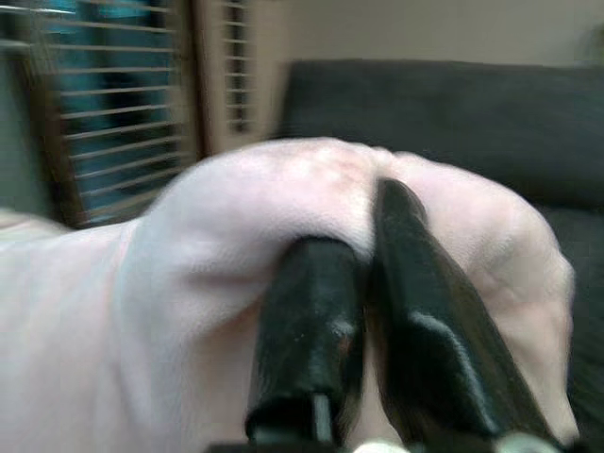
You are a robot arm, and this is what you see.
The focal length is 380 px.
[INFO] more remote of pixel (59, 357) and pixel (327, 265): pixel (59, 357)
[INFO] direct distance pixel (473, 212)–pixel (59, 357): 121 mm
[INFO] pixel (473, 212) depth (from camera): 92 mm
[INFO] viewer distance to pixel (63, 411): 107 mm
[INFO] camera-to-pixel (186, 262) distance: 74 mm
